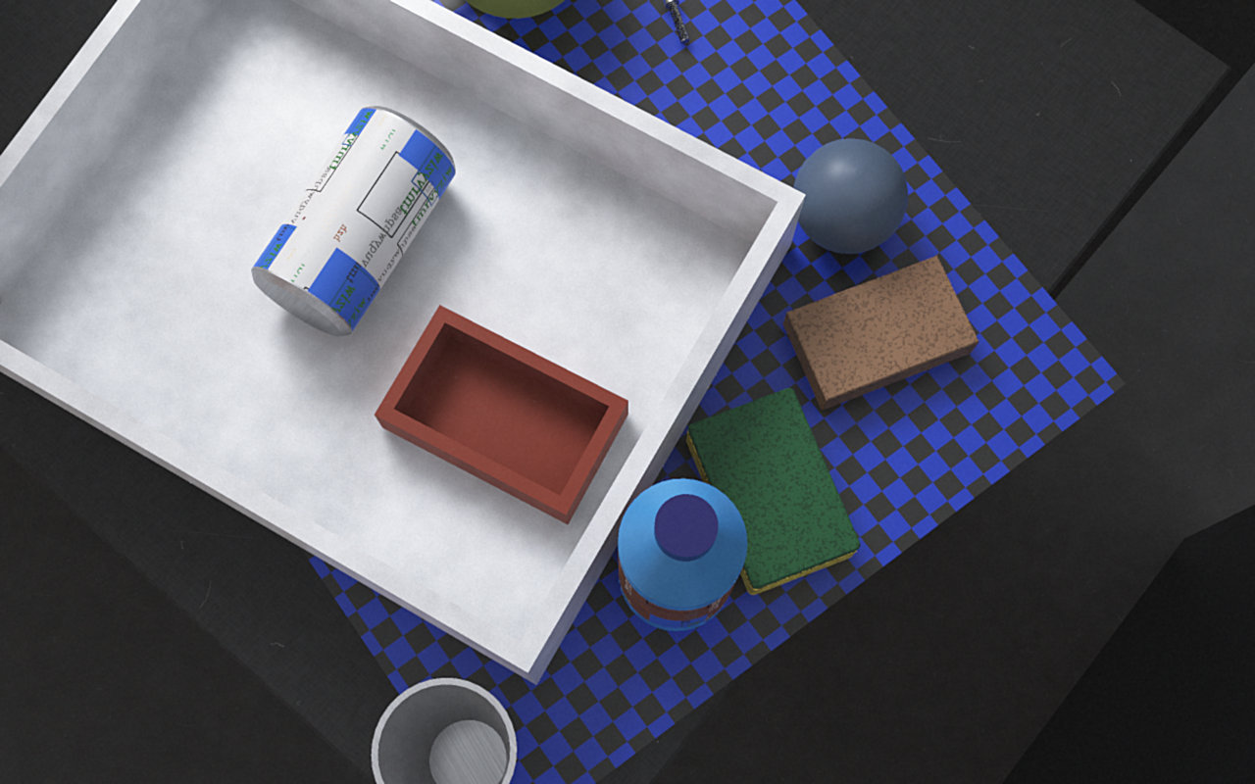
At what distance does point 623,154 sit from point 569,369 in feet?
0.431

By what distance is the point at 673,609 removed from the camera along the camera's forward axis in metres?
0.726

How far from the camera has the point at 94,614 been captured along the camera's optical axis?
5.006 ft

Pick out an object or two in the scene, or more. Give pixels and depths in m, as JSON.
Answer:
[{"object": "box", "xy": [879, 332], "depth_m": 0.837}, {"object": "ball", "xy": [851, 196], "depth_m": 0.816}]

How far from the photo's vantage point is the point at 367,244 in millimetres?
811

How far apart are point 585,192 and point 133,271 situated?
10.79 inches

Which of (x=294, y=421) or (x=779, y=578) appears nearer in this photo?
(x=779, y=578)

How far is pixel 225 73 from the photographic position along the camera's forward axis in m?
0.903

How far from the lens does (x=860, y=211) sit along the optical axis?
81.8 centimetres

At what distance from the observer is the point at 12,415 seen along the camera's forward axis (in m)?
0.846

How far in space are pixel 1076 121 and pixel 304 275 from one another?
0.477 metres

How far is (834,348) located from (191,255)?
0.386 m

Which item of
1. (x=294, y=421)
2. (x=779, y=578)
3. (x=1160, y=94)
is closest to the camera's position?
(x=779, y=578)

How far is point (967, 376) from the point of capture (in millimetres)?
853

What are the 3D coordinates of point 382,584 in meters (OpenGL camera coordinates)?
(-0.125, -0.099, -0.743)

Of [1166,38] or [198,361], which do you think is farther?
[1166,38]

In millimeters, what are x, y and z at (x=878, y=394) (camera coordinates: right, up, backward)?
(146, -1, -850)

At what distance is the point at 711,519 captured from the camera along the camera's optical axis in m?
0.682
